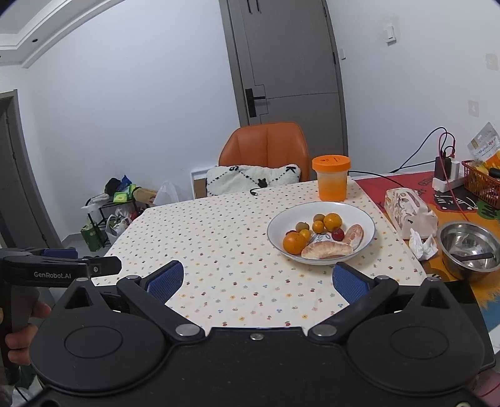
If the photo were rotated 90 degrees clockwise, which would be further right: the small orange near [294, 242] or the orange-lidded cup? the orange-lidded cup
If the photo were mistakenly rotated 180 degrees and then flipped left-to-right, which side of centre would the orange-lidded cup be on, right or left? right
If the camera had to dodge the orange-lidded cup, which way should it dodge, right or left? left
